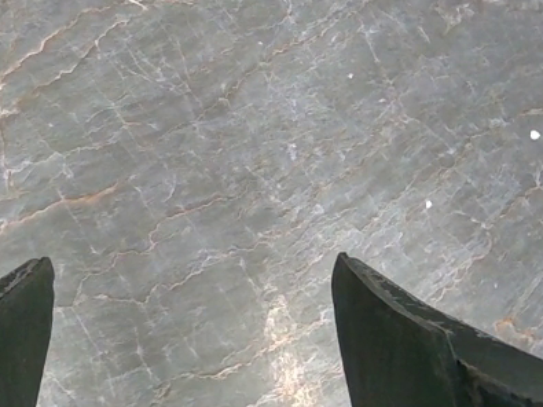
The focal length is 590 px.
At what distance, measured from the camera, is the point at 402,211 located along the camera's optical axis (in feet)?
1.271

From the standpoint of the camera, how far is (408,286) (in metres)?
0.379

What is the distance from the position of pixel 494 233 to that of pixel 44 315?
333 millimetres

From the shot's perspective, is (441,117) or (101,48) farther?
(441,117)

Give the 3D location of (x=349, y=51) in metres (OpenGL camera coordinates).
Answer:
(0.051, 0.101, -0.399)

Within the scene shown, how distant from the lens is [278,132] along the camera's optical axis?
1.225 feet

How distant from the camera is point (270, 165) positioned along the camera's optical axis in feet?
1.207

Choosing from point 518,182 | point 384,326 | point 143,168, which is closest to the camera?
point 384,326

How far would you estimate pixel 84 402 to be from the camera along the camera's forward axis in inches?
12.28

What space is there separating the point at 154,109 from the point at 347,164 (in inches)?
4.95

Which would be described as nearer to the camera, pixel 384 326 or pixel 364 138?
pixel 384 326

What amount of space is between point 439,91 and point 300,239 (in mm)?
144

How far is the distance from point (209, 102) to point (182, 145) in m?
0.033

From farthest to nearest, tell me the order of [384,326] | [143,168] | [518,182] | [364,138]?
1. [518,182]
2. [364,138]
3. [143,168]
4. [384,326]

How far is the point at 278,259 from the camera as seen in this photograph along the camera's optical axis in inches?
14.10

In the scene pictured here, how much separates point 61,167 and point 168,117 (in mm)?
71

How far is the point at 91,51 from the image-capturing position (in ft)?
1.145

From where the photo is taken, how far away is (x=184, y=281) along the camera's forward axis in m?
0.340

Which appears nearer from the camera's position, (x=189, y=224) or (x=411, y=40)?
(x=189, y=224)

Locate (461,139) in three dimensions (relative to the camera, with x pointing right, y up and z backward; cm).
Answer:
(12.4, 4.3, -41.0)

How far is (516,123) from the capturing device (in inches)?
16.72

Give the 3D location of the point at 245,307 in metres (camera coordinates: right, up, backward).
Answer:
(-0.016, -0.060, -0.347)

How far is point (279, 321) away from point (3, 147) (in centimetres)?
18.9
